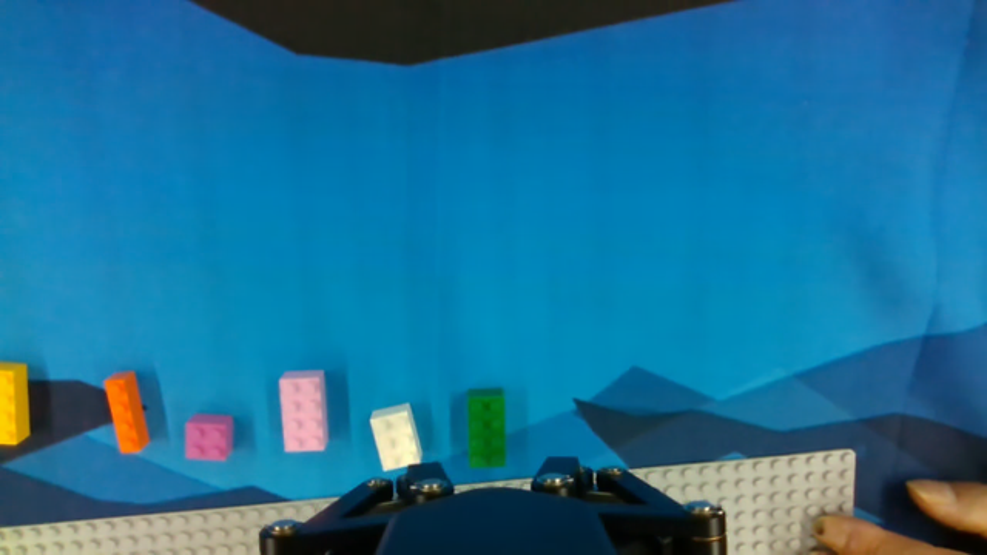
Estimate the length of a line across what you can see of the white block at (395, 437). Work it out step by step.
Actual size ≈ 1.7 cm
Edge pixels: (377, 442), (417, 432)
Apparent size = √((417 − 377)² + (442 − 432)²) = 41 px
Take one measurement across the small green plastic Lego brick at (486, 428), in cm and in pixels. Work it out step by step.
Actual size ≈ 3.3 cm
Edge pixels: (486, 389), (486, 466)
Apparent size = 466 − 389 = 77 px
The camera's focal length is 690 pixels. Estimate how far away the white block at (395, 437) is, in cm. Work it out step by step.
Depth = focal length × actual size ÷ apparent size = 690 × 1.7 ÷ 41 = 28.6 cm
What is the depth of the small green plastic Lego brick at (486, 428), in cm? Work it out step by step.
Depth = focal length × actual size ÷ apparent size = 690 × 3.3 ÷ 77 = 29.6 cm
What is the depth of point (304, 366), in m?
0.296
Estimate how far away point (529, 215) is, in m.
0.287
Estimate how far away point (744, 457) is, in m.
0.312
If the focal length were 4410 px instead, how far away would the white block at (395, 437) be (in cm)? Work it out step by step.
Depth = focal length × actual size ÷ apparent size = 4410 × 1.7 ÷ 41 = 182.9 cm
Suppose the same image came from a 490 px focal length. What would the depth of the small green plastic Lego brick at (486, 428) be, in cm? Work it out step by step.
Depth = focal length × actual size ÷ apparent size = 490 × 3.3 ÷ 77 = 21.0 cm
